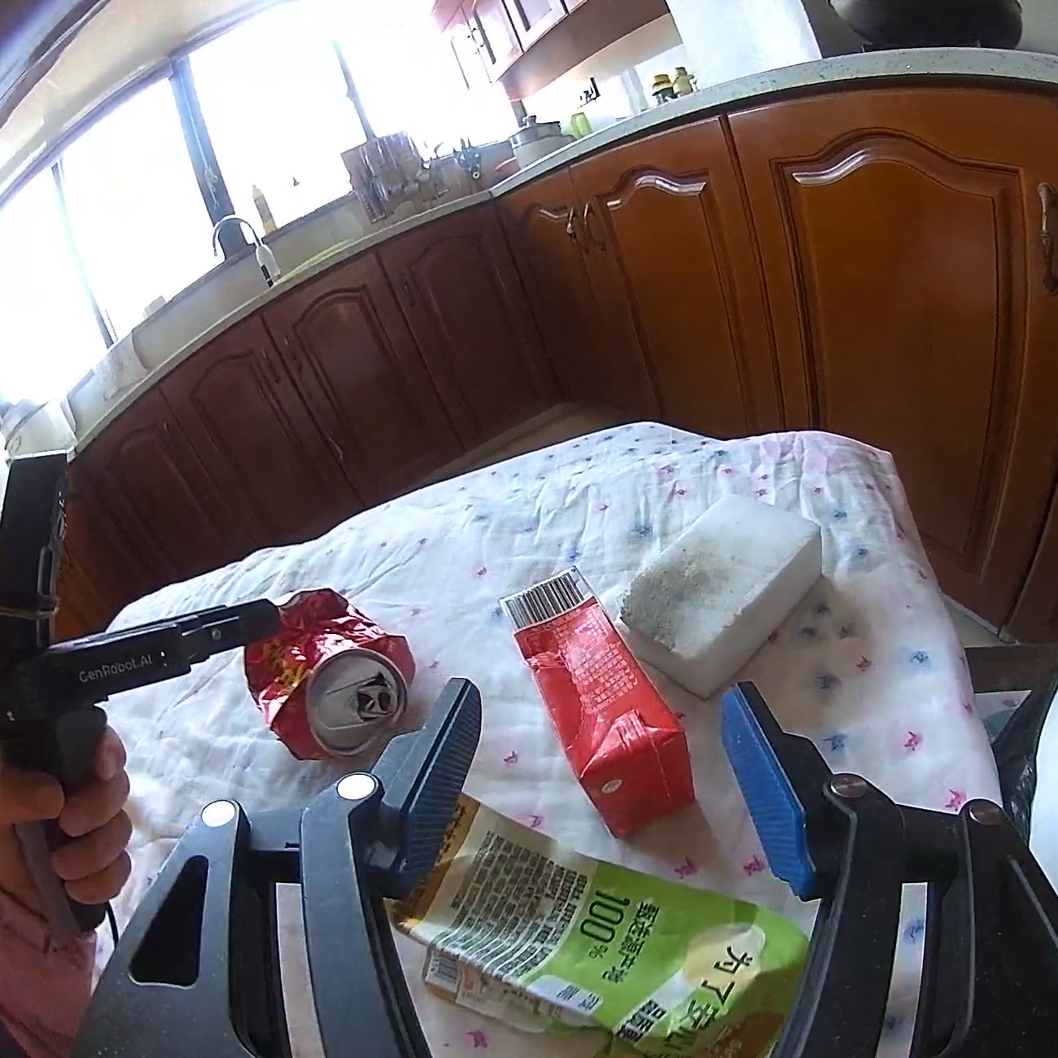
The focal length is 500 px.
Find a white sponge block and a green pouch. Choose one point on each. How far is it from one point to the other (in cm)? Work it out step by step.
White sponge block: pixel (718, 603), depth: about 17.7 cm
Green pouch: pixel (612, 937), depth: about 10.3 cm
Gap in the image plane: about 9.0 cm
Depth gap = 17.7 - 10.3 = 7.4 cm
Straight-line distance = sqrt(gap in the image plane^2 + depth gap^2) = sqrt(9.0^2 + 7.4^2) = 11.7 cm
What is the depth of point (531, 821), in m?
0.160
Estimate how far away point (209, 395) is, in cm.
101.3
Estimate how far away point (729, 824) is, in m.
0.141
